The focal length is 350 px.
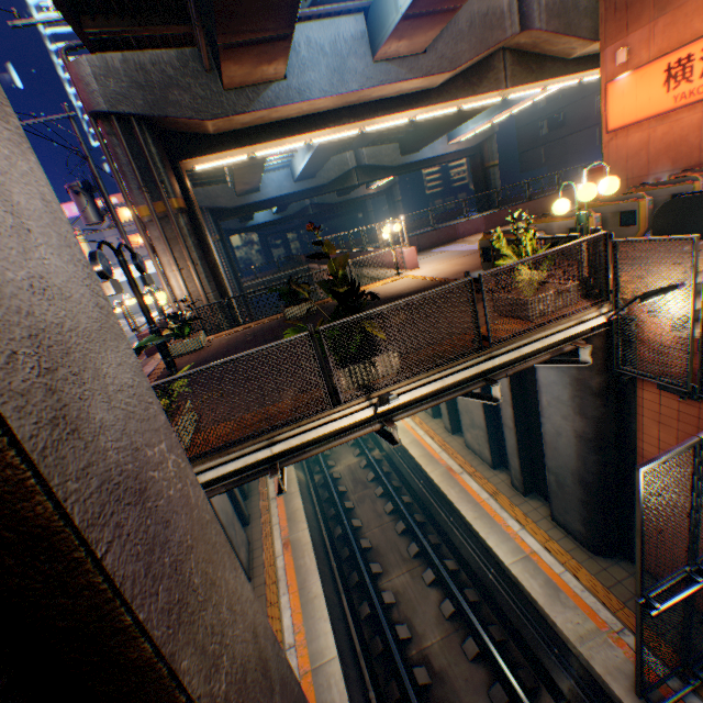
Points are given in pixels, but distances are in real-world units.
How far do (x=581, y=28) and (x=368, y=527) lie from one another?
21.7m

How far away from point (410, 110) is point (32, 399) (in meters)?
17.3

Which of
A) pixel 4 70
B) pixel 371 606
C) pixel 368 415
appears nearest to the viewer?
pixel 368 415

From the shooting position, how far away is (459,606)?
29.9ft

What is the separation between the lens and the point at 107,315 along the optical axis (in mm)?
2516

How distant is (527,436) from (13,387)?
10779 millimetres

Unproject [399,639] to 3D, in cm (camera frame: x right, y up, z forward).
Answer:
(120, -724, 882)

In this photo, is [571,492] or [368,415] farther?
[571,492]

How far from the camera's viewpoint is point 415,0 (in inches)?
385

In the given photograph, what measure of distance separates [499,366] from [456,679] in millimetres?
7329

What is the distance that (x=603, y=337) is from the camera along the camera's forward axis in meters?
6.46

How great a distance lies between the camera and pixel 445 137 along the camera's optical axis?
36062 mm

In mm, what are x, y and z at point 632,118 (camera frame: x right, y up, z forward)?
(9793, 8145, 12266)

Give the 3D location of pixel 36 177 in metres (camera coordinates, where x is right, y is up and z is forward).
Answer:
(-1.99, 1.10, 2.22)

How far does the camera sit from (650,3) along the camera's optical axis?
35.9ft

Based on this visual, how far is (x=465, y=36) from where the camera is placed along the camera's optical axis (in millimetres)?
13375

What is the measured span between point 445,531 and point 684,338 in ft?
28.9

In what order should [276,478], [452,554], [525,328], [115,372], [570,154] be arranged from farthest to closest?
[570,154], [276,478], [452,554], [525,328], [115,372]

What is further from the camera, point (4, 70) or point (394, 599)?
point (4, 70)

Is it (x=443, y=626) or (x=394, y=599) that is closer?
(x=443, y=626)

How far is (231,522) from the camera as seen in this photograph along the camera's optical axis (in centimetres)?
1031

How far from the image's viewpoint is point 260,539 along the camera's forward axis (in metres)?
11.6

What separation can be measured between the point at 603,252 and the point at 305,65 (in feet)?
39.0
